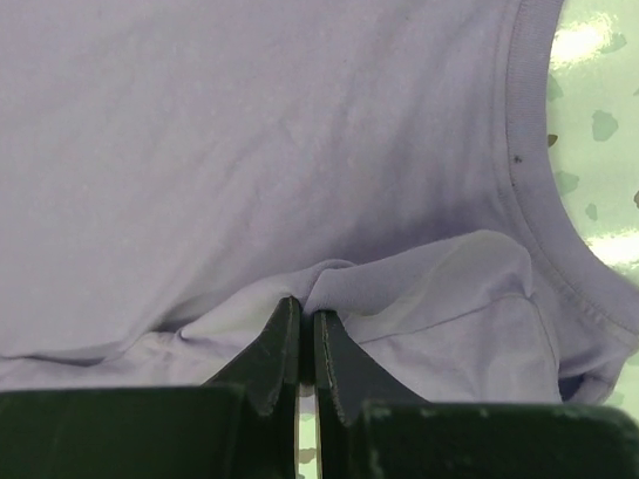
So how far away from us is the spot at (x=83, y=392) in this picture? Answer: around 3.4 cm
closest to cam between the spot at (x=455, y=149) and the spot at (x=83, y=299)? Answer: the spot at (x=455, y=149)
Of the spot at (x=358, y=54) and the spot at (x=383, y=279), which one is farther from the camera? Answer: the spot at (x=358, y=54)
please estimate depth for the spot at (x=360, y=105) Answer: around 24.4 cm
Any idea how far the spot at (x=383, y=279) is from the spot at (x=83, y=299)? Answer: around 27.5 cm
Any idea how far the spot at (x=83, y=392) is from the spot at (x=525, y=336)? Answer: around 22.1 cm
